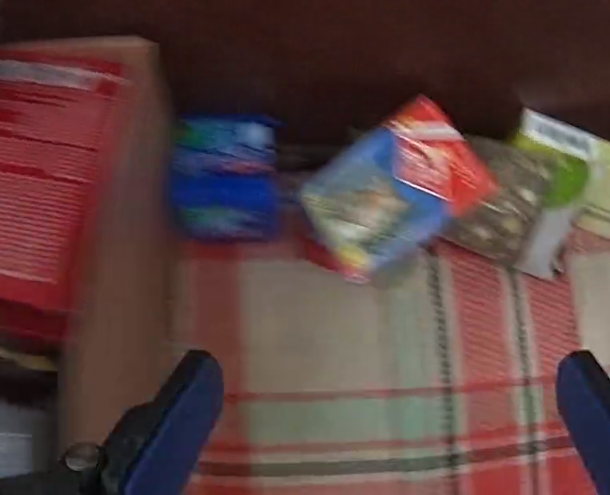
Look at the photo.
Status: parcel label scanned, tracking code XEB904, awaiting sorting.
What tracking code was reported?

The tracking code is XEB904.

How far off is the point at (414, 156) from the blue-and-red carton located at (390, 192)? In mm, please.

22

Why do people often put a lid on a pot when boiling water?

A lid traps heat and steam, so the water comes to a boil faster.

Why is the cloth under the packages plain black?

It isn't plain black; it has a pattern of red, cream and pale green stripes.

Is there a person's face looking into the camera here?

No, there's no face anywhere in the photo.

Estimate depth: the blue-and-red carton located at (390, 192). In mm, please.

243

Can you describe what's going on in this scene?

A camera mounted on a gripper looks down at a striped and checked cloth with several colourful packages lying along its far edge. A cardboard box with red items inside stands on the left, and the background is dark. The picture is somewhat blurry, with the gripper's dark blue fingers showing near the bottom.

How long would a straight line from the point at (458, 155) to the point at (534, 158) be? In mm, please.

54

